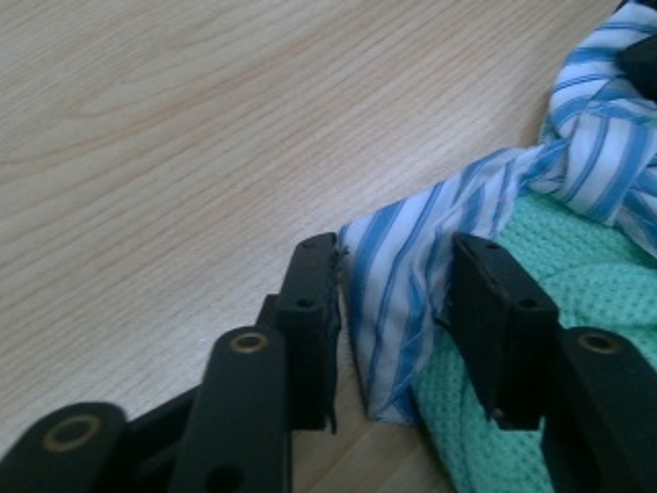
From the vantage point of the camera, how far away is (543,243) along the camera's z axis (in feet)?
0.317

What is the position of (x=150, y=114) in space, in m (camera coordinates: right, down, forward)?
(-0.047, -0.036, 0.121)

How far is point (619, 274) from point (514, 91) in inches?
2.37

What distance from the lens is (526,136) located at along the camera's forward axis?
0.403ft

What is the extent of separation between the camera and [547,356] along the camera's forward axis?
67mm

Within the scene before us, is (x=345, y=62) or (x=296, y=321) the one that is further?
(x=345, y=62)

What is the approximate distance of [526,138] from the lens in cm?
12.3

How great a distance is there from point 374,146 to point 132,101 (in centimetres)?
6.7

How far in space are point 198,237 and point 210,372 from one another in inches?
2.26

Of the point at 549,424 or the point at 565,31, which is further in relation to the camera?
the point at 565,31

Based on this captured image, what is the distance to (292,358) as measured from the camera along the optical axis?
71 millimetres

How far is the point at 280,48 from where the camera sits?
0.128 m

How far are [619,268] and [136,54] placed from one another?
0.136 meters

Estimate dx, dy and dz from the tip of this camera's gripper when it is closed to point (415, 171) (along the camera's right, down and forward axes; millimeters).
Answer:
(8, -27, 7)

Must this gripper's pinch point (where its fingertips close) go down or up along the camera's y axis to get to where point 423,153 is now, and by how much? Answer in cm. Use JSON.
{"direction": "up", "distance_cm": 3.2}

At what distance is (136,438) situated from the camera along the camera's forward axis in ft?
0.201

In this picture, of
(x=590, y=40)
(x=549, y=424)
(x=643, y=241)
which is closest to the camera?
(x=549, y=424)

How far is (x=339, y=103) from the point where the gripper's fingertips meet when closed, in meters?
0.049

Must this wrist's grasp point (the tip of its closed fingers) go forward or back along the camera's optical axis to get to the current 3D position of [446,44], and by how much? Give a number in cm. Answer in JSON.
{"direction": "forward", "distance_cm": 1.8}

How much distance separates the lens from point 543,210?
10.1 cm

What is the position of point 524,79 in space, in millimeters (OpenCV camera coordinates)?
(58, -49, 128)

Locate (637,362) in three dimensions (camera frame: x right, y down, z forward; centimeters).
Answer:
(4.3, 1.6, 5.9)

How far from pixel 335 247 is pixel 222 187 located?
0.137 feet

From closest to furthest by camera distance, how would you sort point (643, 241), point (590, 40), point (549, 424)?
point (549, 424) < point (643, 241) < point (590, 40)

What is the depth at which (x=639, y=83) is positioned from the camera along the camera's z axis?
0.373 ft

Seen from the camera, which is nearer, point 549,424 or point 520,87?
point 549,424

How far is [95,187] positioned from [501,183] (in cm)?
9.8
